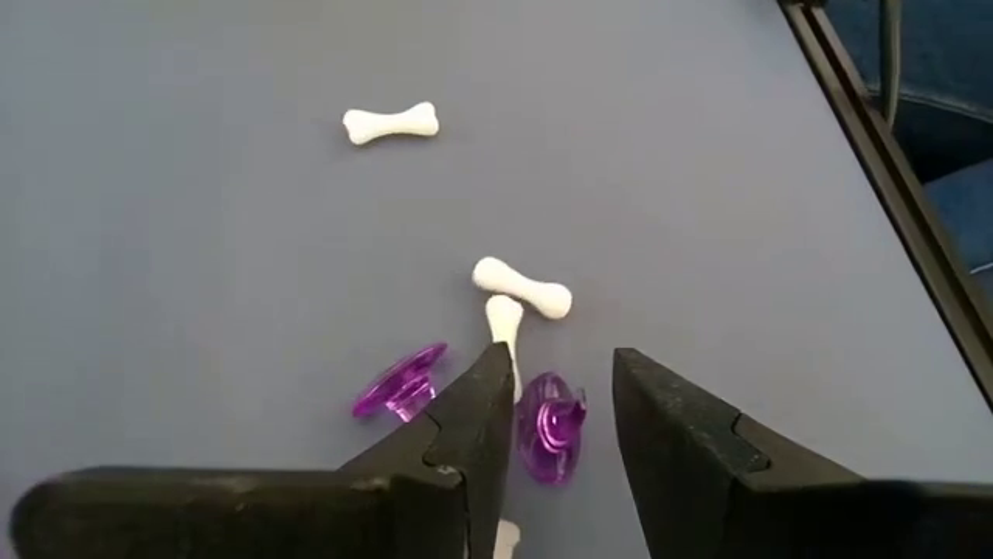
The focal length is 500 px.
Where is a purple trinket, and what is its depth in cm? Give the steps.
Location: (550, 426)
Opposite edges: (551, 373), (551, 485)
Size in pixels = 485 - 373 = 112 px
Physical size ≈ 2.4 cm
Depth = focal length × physical size / size in pixels = 500 × 2.4 / 112 = 10.7 cm
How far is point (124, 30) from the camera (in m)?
0.134
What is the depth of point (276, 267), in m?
0.116
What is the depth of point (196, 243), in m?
0.115
